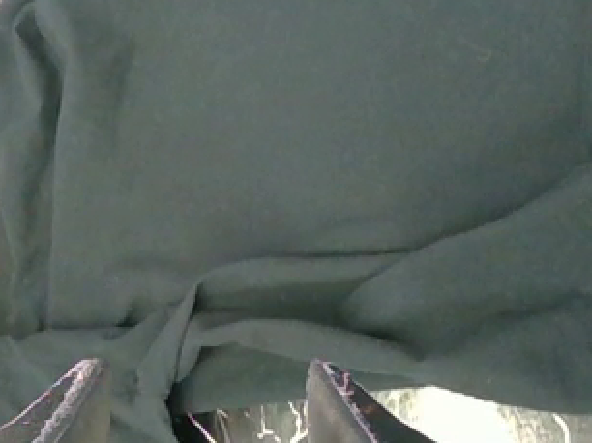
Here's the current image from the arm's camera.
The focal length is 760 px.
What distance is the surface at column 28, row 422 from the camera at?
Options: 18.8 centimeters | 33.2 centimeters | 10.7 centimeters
10.7 centimeters
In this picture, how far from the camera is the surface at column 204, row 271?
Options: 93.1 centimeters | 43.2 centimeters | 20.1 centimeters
43.2 centimeters
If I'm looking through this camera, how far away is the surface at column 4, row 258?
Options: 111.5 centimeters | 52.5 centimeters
52.5 centimeters
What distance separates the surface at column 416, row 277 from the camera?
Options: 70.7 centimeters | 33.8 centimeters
33.8 centimeters
